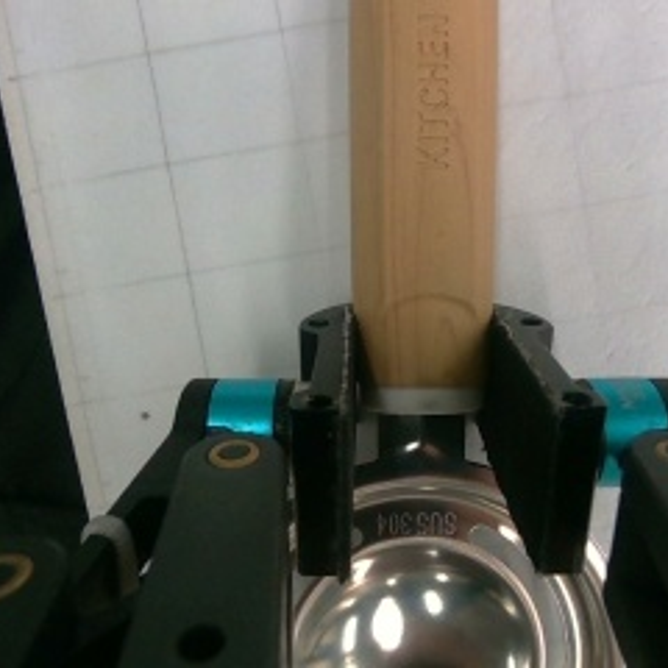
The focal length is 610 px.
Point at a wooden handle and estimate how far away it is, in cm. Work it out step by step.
Location: (424, 40)
Edges: (354, 207), (494, 207)
Size in pixels = 494 − 354 = 140 px
Actual size ≈ 2.0 cm
Distance from the camera = focal length × actual size ÷ size in pixels = 610 × 2.0 ÷ 140 = 8.7 cm
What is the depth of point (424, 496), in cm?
8.9
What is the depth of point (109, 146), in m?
0.110
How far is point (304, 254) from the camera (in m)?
0.111
